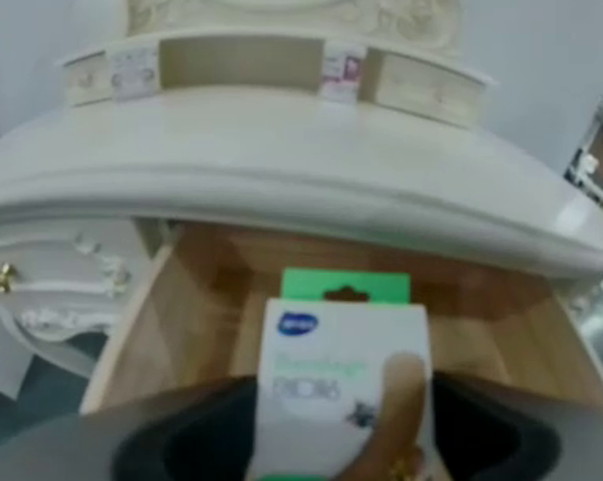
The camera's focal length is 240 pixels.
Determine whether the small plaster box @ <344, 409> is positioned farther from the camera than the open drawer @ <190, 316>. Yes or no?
no

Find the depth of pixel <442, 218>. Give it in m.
0.102 metres

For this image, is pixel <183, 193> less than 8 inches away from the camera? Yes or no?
yes

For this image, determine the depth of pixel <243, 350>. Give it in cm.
17.5 centimetres

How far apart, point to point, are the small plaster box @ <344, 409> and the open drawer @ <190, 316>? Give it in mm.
151 millimetres

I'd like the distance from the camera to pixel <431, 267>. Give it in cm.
21.2 centimetres

